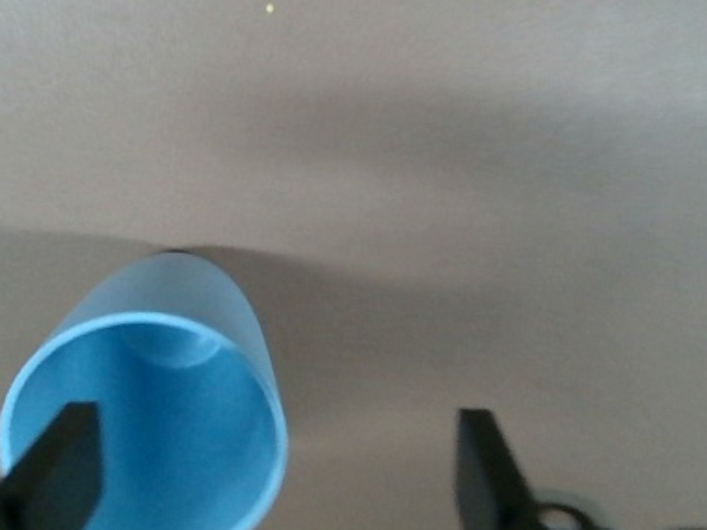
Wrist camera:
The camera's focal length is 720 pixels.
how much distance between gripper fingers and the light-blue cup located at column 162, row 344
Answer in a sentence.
I estimate 0.150 m.

